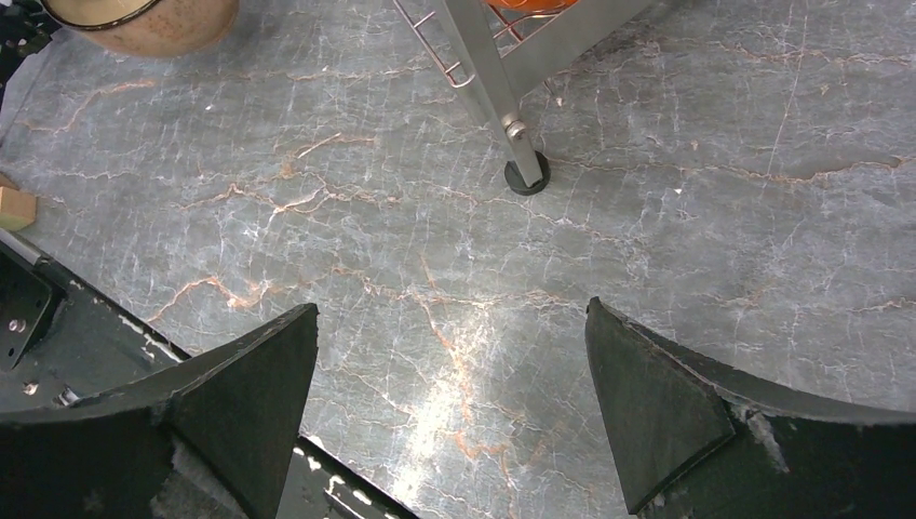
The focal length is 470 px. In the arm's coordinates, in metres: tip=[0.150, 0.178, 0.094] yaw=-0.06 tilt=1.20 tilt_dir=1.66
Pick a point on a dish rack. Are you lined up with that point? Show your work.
Dish rack: at (520, 69)
Going straight down, the gripper lands at: (515, 342)
Error right in the image ≈ 0.022 m
Error up in the image ≈ 0.101 m
Image right, in the arm's axes = (cos(yaw), sin(yaw)) = (cos(-0.06), sin(-0.06)) = (0.998, -0.060)
Image up, in the arm's axes = (-sin(yaw), cos(yaw)) = (0.060, 0.998)
Move = error right · image right + error up · image up = 0.022 · (0.998, -0.060) + 0.101 · (0.060, 0.998) = (0.028, 0.099) m
Goal = tip + move = (0.150, 0.178) + (0.028, 0.099) = (0.178, 0.277) m
Distance to move = √(0.028² + 0.099²) = 0.103 m
Lined up (within 0.02 m)? 0.103 ≥ 0.02, so no
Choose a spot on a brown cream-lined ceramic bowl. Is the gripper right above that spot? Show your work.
Brown cream-lined ceramic bowl: at (142, 27)
Going straight down, the gripper lands at: (515, 342)
Error right in the image ≈ -0.199 m
Error up in the image ≈ 0.183 m
Image right, in the arm's axes = (cos(yaw), sin(yaw)) = (cos(-0.06), sin(-0.06)) = (0.998, -0.060)
Image up, in the arm's axes = (-sin(yaw), cos(yaw)) = (0.060, 0.998)
Move = error right · image right + error up · image up = -0.199 · (0.998, -0.060) + 0.183 · (0.060, 0.998) = (-0.188, 0.195) m
Goal = tip + move = (0.150, 0.178) + (-0.188, 0.195) = (-0.038, 0.373) m
Distance to move = √((-0.188)² + 0.195²) = 0.271 m
Lined up (within 0.02 m)? 0.271 ≥ 0.02, so no
